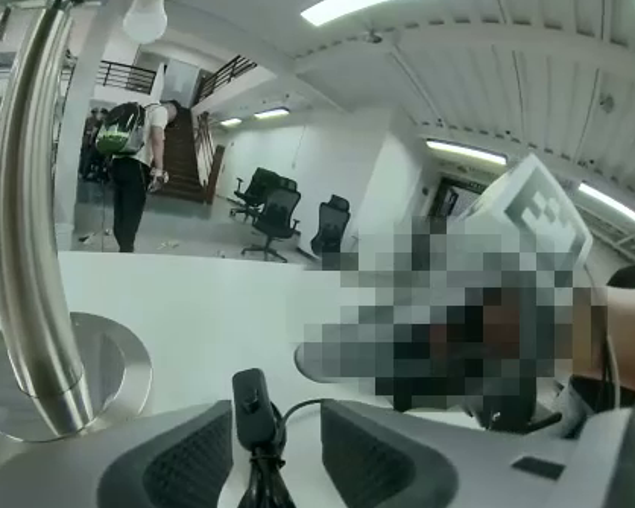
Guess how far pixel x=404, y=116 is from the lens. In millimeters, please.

3366 mm

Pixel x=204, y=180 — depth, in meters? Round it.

4.55 m

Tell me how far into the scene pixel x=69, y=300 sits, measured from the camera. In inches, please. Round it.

7 in

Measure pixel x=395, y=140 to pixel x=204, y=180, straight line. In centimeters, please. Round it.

376 cm

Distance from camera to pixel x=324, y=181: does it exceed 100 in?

yes

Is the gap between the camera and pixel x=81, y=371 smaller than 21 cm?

yes

